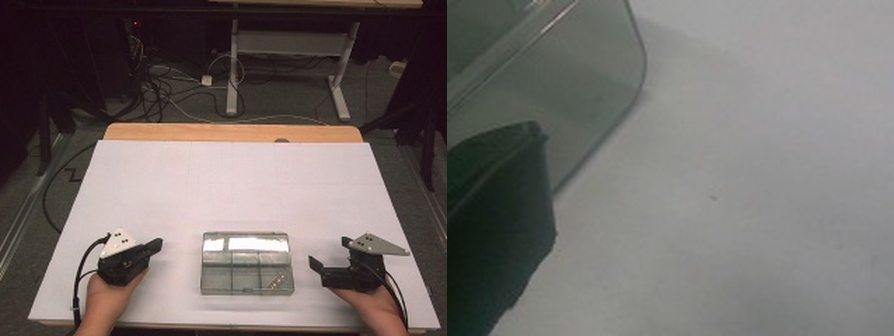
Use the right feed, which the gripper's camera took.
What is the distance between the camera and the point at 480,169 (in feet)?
0.248

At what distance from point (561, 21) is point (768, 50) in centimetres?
7.0

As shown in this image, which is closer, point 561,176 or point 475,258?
point 475,258

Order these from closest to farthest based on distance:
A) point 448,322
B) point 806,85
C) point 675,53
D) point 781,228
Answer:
point 448,322 < point 781,228 < point 806,85 < point 675,53

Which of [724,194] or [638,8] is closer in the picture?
[724,194]

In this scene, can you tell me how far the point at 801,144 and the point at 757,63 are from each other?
3.6 centimetres

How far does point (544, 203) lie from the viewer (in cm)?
8.6

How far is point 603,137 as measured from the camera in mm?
167

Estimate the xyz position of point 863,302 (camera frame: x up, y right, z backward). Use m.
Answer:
(-0.031, 0.044, -0.120)

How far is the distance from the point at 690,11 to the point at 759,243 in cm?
9.6

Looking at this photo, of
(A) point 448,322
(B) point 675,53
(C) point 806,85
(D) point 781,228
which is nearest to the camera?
(A) point 448,322

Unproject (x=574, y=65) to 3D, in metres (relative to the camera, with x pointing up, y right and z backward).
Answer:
(0.027, -0.024, -0.143)

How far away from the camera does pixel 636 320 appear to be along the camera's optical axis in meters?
0.133

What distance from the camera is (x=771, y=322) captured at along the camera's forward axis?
0.406ft

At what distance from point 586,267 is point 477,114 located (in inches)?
1.80

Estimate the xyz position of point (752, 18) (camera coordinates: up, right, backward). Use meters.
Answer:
(0.052, 0.028, -0.183)

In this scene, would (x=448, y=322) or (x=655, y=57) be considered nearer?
(x=448, y=322)

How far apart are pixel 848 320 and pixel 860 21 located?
10.1cm

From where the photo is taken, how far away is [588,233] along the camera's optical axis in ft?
0.491

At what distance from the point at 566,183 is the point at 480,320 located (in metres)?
0.088

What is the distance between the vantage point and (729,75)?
0.170m

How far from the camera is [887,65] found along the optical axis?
0.157m

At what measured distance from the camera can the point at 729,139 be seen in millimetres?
156
